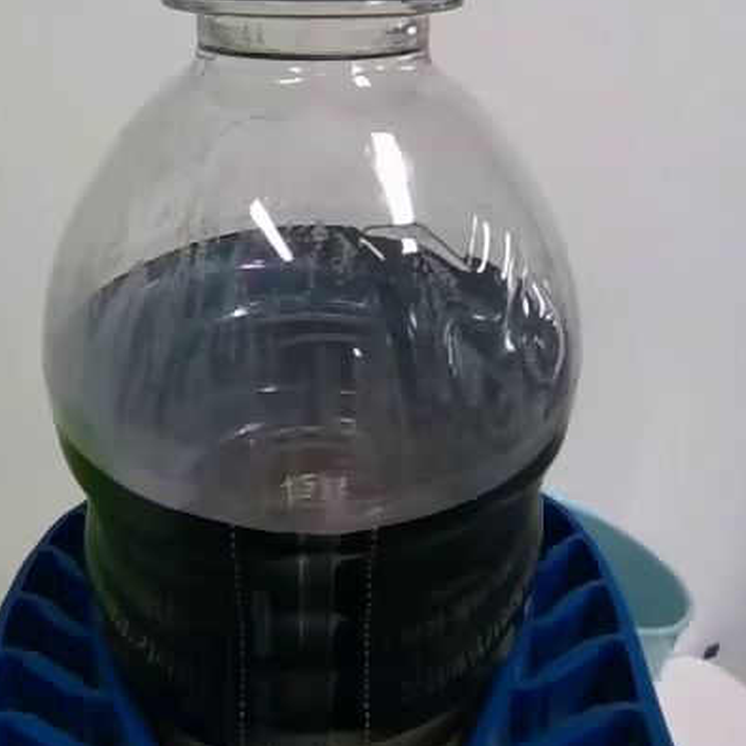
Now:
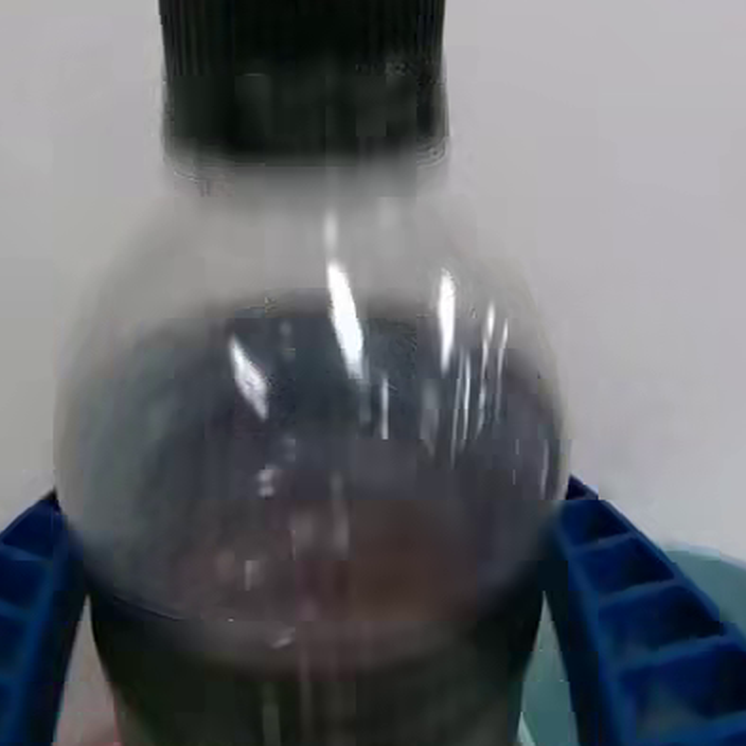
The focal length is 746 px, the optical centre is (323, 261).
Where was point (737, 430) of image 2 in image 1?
[579, 429]
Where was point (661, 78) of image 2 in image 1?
[556, 221]
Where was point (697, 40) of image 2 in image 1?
[574, 207]
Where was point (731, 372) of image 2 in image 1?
[578, 390]
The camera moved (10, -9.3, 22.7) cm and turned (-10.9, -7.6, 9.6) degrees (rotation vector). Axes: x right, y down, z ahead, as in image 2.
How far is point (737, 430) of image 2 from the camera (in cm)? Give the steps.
Match in image 1: (579, 429)
Lens distortion: small
Corrected for the turn = (579, 429) rotated by (10.9, 7.6, -9.6) degrees = (703, 235)
Parallax in y = 235 - 430 = -195 px
Pixels from centre = 235 - 261 = -26 px
Depth = (focal length * move down - pixels from centre * move ahead) / parallax = (746 * (-9.3) - (-26) * 22.7) / (-195) = (-6937.8 - (-590.2)) / (-195) = -6347.6 / (-195) = 32.6 cm
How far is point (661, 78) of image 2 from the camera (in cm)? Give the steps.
Match in image 1: (556, 221)
Lens distortion: small
Corrected for the turn = (556, 221) rotated by (10.9, 7.6, -9.6) degrees = (657, 19)
Parallax in y = 19 - 78 = -59 px
Pixels from centre = 19 - 261 = -242 px
Depth = (focal length * move down - pixels from centre * move ahead) / parallax = (746 * (-9.3) - (-242) * 22.7) / (-59) = (-6937.8 - (-5493.4)) / (-59) = -1444.4 / (-59) = 24.5 cm
